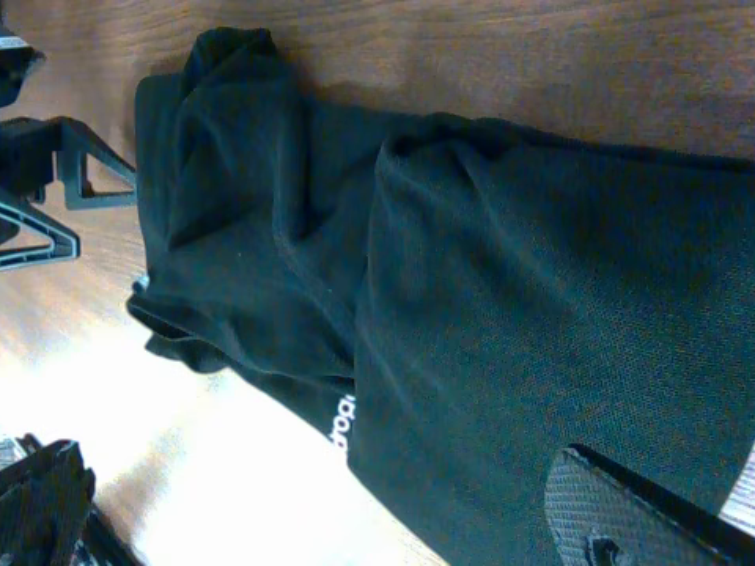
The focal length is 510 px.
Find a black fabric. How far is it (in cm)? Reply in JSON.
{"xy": [522, 283], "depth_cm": 15.7}
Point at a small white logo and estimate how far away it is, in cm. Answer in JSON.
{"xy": [345, 409], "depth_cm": 24.5}
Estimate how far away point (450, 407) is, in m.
0.18
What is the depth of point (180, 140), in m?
0.26
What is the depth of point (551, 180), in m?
0.15
